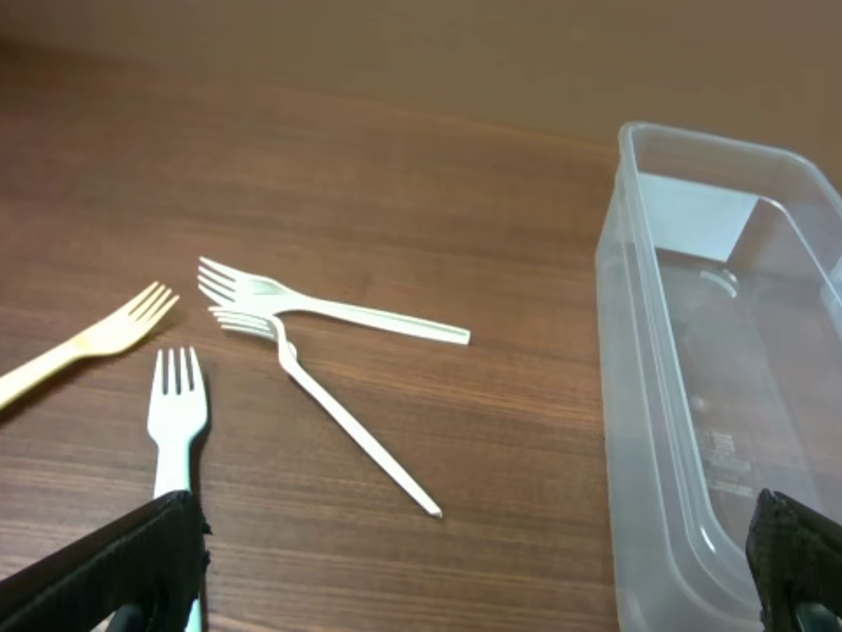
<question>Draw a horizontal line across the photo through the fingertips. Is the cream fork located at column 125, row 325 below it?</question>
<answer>No.</answer>
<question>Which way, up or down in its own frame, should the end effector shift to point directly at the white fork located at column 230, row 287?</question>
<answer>Shift down.</answer>
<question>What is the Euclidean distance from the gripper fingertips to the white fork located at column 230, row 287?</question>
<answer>Roughly 29.8 centimetres.</answer>
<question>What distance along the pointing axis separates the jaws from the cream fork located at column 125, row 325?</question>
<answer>Close to 20.4 centimetres.</answer>
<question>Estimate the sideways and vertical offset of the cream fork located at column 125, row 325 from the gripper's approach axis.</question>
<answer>Go 19.3 centimetres left and 6.7 centimetres down.</answer>
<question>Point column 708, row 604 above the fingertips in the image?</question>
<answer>No.</answer>
